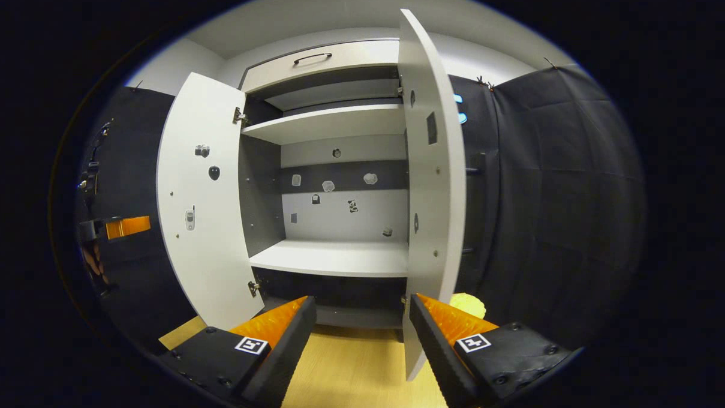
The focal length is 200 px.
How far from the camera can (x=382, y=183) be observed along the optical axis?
26.20 inches

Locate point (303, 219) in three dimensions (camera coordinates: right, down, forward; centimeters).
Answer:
(-23.2, 6.6, 72.2)

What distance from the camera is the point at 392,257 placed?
0.52m

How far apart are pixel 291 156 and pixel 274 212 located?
0.25 m

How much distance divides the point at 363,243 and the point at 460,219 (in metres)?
0.54

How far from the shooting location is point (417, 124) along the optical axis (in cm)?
26.5

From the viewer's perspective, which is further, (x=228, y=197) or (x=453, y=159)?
(x=228, y=197)

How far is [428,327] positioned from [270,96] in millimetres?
766

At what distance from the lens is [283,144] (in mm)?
700

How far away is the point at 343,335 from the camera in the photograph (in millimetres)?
489

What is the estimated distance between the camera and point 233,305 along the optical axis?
0.37 meters

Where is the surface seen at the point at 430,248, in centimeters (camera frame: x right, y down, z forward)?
(8.0, 5.8, 20.8)

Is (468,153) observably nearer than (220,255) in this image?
No

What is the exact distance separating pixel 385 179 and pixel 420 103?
44.6 centimetres

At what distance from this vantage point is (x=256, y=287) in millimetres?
467

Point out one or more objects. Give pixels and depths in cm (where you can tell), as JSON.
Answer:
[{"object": "shut drawer", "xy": [324, 55]}, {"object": "back panel", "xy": [342, 213], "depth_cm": 69.8}]

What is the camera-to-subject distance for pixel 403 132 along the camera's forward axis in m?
0.61

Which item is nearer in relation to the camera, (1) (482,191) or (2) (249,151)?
(2) (249,151)
